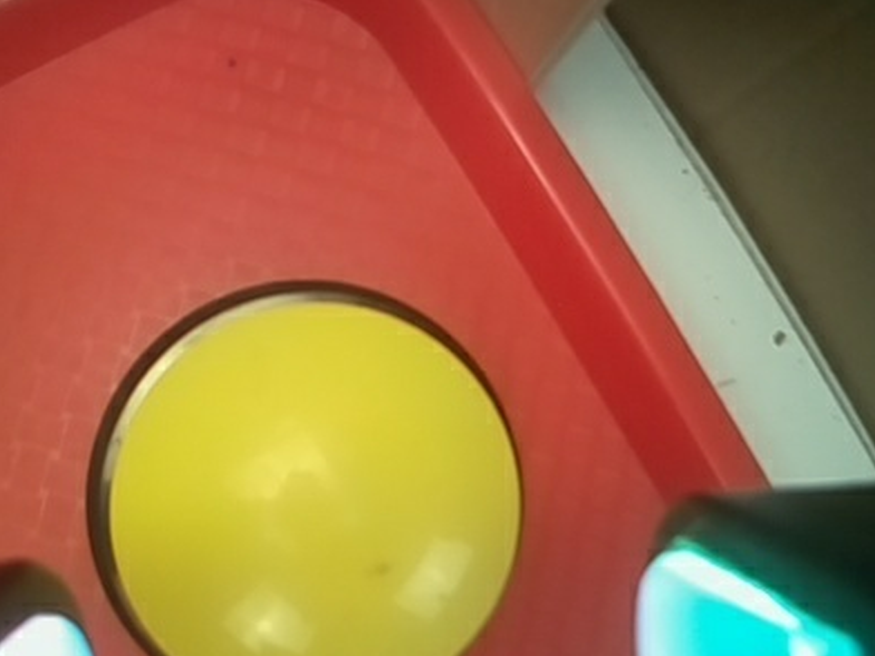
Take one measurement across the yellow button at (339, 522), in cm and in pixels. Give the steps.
Physical size ≈ 7.1 cm
Edges: (128, 402), (493, 610)
Size in the image = √((493 - 128)² + (610 - 402)²) = 420 px
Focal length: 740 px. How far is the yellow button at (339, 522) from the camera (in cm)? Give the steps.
Distance = focal length · physical size / size in the image = 740 · 7.1 / 420 = 12.5 cm
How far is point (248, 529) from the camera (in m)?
0.120
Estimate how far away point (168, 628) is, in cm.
11.7
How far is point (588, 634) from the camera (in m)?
0.164
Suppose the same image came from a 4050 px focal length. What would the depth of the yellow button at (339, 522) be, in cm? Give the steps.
Distance = focal length · physical size / size in the image = 4050 · 7.1 / 420 = 68.5 cm
